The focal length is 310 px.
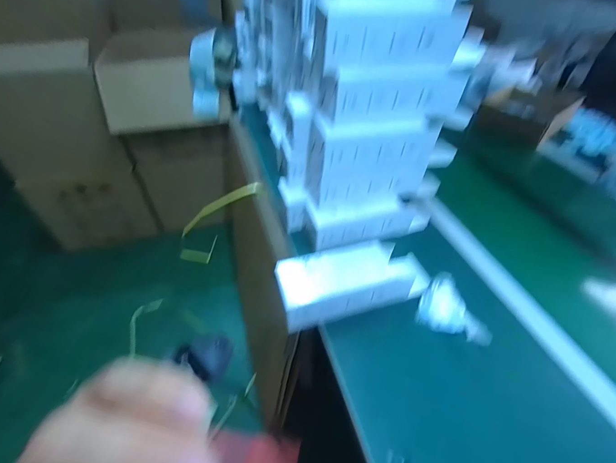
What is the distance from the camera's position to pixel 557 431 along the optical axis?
1.352 feet

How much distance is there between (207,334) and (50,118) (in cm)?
100.6

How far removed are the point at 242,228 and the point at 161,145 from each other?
51.1cm

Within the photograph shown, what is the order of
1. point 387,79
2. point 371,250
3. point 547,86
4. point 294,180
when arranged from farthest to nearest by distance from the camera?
point 547,86 > point 294,180 > point 371,250 > point 387,79

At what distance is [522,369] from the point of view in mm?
467

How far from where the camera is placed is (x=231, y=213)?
138.5cm

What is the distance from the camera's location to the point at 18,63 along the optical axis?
3.036ft

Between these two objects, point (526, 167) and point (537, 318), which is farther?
point (526, 167)

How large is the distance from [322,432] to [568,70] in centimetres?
219.3

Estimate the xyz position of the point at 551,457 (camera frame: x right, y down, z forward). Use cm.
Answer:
(32.5, 30.1, 40.7)

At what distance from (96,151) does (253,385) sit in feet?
3.644

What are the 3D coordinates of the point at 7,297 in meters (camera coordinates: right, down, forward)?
(-1.370, 0.302, 1.390)

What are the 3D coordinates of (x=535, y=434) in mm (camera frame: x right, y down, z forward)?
(321, 285, 430)

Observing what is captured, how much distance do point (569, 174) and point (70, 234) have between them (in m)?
1.838

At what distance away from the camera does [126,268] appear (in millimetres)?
1581

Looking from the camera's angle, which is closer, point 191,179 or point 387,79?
point 387,79

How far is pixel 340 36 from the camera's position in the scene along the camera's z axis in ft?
1.242

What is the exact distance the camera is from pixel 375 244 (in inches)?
18.88

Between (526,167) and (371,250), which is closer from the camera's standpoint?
(371,250)

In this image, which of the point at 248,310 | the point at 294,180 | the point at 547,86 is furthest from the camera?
the point at 547,86

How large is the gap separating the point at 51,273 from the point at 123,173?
62.3cm

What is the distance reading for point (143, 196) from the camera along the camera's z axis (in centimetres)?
144.4

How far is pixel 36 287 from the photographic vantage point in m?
1.439
